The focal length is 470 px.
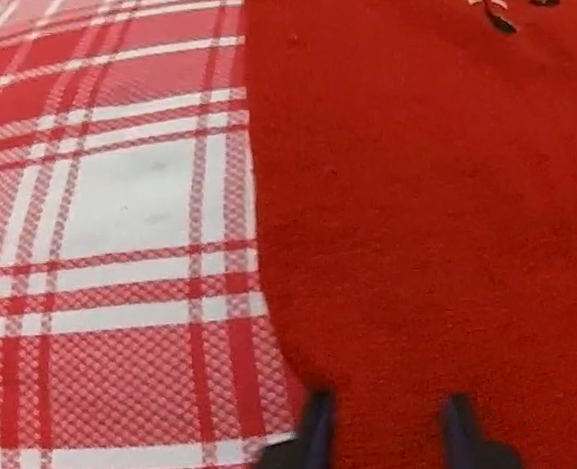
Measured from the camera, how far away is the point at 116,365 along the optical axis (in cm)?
12.2

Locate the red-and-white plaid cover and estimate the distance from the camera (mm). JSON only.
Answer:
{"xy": [16, 193], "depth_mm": 153}

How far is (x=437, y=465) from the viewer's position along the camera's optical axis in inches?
3.87

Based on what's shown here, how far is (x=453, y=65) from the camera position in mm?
181

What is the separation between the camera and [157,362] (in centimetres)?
12.2

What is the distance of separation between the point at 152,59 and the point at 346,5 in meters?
0.092

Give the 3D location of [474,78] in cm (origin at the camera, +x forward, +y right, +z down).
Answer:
(17.7, 7.4, -6.7)

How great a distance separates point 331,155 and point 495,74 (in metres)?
0.090

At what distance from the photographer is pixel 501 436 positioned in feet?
0.332

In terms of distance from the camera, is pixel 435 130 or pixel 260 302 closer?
pixel 260 302

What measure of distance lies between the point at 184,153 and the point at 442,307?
0.326 ft

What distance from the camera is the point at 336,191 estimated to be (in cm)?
14.3

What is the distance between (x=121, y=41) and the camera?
7.99 inches

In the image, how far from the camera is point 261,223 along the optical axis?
0.138 meters

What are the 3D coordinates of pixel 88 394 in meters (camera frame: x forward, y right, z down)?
(0.117, -0.057, 0.042)

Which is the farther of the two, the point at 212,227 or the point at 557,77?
the point at 557,77

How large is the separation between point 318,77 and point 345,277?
0.279 feet

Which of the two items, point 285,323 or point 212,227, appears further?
point 212,227
